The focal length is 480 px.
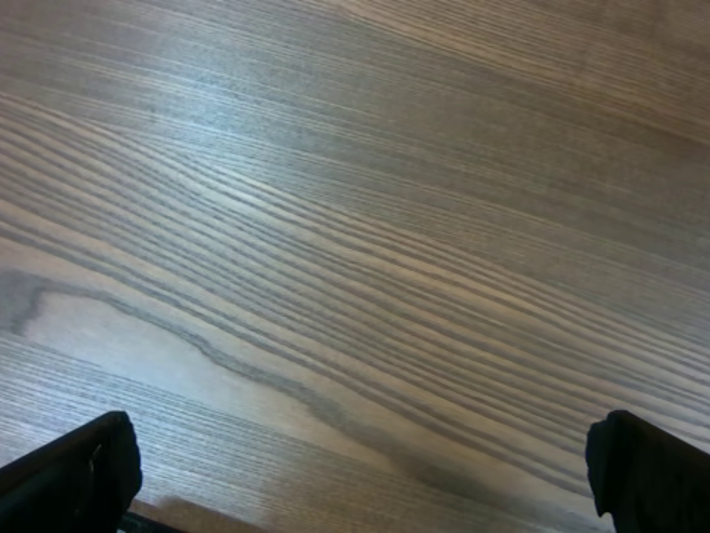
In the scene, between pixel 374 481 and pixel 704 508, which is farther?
pixel 374 481

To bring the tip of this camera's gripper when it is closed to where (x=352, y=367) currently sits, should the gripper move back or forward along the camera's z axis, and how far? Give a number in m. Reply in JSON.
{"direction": "forward", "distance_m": 0.219}

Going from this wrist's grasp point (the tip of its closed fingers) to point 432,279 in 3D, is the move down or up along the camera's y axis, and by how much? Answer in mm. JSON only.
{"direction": "up", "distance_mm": 26}

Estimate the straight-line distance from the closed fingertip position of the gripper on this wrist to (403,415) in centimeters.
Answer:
22.7

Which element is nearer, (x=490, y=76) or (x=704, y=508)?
(x=704, y=508)

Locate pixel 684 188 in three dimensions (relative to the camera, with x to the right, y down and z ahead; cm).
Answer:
(21.4, -5.0, 30.2)

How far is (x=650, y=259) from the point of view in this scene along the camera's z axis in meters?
0.302

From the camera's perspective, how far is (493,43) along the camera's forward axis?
12.34 inches

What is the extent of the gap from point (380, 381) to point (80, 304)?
20.8 cm

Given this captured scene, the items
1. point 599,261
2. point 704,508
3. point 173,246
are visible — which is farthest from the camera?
point 173,246

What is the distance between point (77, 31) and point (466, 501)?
16.04 inches

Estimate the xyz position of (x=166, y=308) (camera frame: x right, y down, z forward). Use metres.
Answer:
(-0.125, 0.028, 0.324)

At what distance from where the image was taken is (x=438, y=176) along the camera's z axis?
0.313m

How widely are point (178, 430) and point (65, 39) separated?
27.6 cm

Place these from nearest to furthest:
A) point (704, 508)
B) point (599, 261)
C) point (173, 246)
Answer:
point (704, 508) → point (599, 261) → point (173, 246)

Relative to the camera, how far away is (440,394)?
31.0 cm

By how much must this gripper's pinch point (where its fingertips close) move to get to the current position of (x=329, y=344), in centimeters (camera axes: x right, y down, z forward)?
(-1.9, 1.7, 22.1)

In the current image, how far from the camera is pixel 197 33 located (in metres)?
0.326

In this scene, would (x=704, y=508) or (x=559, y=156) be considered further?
(x=559, y=156)

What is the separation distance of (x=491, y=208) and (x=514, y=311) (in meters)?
0.069

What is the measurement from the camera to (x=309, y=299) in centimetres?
31.8

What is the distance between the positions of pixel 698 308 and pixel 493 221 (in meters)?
0.143

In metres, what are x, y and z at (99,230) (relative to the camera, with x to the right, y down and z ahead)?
(-0.171, -0.024, 0.328)

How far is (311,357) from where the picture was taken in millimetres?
317

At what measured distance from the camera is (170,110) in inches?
12.84

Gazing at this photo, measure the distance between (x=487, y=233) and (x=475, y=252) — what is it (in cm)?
1.5

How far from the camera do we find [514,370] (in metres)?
0.306
